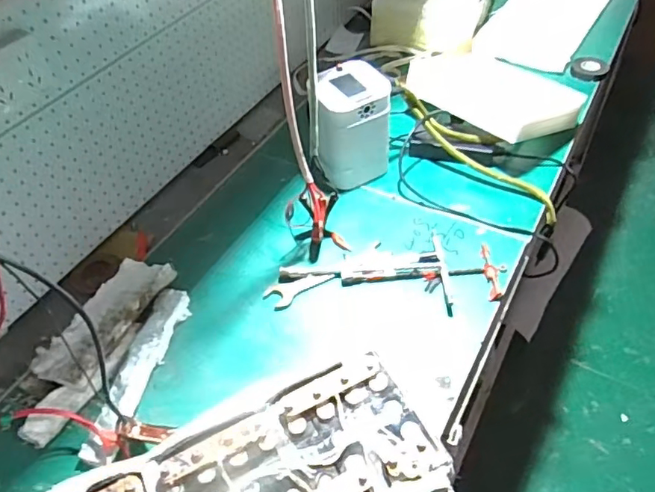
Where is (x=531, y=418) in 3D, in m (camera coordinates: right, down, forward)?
(0.570, 0.482, 1.517)

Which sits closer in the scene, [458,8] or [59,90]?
[59,90]

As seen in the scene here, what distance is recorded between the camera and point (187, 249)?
3.162 ft

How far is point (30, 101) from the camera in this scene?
823mm

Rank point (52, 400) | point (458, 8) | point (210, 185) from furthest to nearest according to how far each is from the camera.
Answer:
1. point (458, 8)
2. point (210, 185)
3. point (52, 400)

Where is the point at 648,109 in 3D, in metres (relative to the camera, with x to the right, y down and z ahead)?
(1.372, -0.582, 2.316)

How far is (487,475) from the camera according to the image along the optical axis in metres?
1.395

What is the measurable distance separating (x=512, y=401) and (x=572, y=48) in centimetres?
94.0

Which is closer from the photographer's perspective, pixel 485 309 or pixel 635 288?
pixel 485 309

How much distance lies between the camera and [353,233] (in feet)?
3.267

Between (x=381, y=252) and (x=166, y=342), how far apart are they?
1.279 ft

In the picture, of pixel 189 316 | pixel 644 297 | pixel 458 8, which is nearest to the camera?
pixel 189 316

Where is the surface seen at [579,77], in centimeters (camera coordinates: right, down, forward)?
(57.7, -38.5, 124.0)

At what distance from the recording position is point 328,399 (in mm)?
538

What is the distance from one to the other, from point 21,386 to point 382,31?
1.136 m

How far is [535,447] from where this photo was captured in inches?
58.28

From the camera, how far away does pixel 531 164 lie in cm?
110.0

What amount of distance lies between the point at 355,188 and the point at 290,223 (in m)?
0.156

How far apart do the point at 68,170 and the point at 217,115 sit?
0.390 metres

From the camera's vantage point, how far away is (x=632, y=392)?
5.122 ft

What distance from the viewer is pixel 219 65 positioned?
3.846ft

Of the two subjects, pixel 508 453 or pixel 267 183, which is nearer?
pixel 267 183

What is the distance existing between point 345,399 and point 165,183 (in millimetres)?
777
